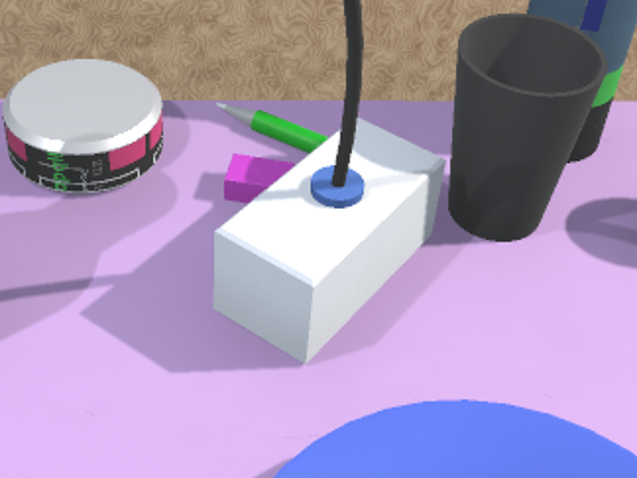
Out of the spot at pixel [630, 63] and the spot at pixel [435, 122], the one further from the camera is the spot at pixel [630, 63].
The z-distance from the camera to the spot at pixel [520, 181] is 53.7 centimeters.
Comparing how far the spot at pixel [437, 107] and the can at [83, 126] are from the camera, the nearer is the can at [83, 126].
The z-distance from the camera to the spot at pixel [364, 276] is 51.2 centimeters.
Measured from the camera, the spot at pixel [500, 248] is 56.9 centimeters away.
